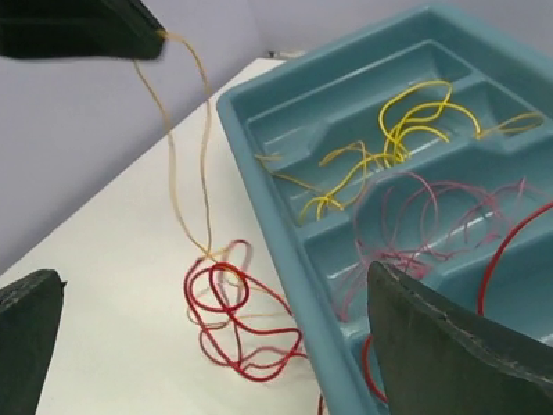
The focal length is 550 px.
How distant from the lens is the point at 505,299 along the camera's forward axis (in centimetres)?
40.0

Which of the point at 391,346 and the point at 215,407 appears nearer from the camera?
the point at 391,346

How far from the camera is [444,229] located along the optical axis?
1.645ft

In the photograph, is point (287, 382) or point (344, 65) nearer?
point (287, 382)

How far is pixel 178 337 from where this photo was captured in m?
0.529

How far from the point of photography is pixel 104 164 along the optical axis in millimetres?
807

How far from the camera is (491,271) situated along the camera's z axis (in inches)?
15.28

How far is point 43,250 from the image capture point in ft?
2.356

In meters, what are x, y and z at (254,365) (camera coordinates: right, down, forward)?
(-0.020, 0.138, 0.477)

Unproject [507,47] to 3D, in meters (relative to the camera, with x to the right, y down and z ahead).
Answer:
(0.223, -0.154, 0.547)

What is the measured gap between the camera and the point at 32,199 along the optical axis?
2.424ft

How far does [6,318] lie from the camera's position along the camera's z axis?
10.8 centimetres

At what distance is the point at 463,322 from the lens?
0.336 ft

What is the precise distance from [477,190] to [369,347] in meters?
0.188

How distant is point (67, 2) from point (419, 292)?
0.207m

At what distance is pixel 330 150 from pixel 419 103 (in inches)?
4.09

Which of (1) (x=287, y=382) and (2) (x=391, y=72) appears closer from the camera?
(1) (x=287, y=382)

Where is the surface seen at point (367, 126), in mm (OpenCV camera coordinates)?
(95, -85, 587)

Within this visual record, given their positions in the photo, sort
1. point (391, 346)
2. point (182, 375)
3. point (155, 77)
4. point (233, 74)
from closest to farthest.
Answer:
1. point (391, 346)
2. point (182, 375)
3. point (155, 77)
4. point (233, 74)

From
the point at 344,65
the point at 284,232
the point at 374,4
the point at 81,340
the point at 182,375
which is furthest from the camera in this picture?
the point at 374,4

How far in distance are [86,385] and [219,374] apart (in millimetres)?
142

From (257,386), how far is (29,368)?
1.184 ft

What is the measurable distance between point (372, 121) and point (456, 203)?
0.443 ft
